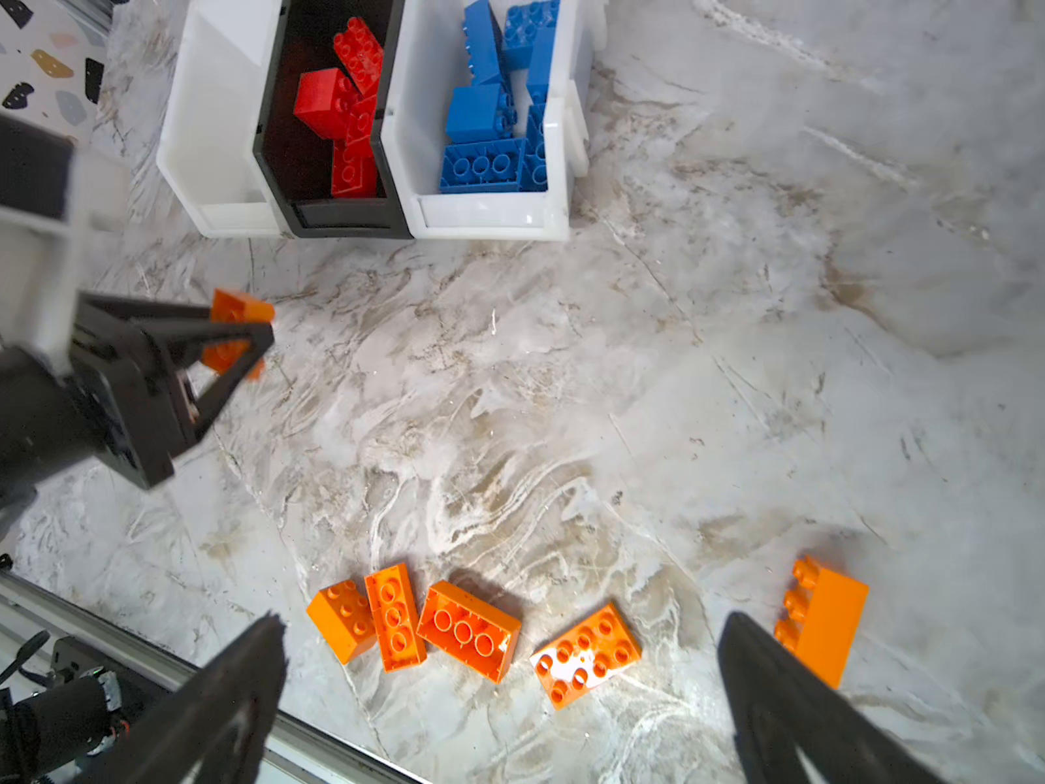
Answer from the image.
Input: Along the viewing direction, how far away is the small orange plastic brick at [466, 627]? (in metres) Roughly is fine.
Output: 0.29 m.
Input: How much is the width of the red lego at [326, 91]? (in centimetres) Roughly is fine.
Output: 5 cm.
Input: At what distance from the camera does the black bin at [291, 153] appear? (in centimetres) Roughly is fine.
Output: 35 cm.
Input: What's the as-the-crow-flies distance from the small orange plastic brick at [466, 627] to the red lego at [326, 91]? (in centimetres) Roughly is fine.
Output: 38 cm.
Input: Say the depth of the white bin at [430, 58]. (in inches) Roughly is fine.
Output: 12 in.
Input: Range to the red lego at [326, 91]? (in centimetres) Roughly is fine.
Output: 34 cm.
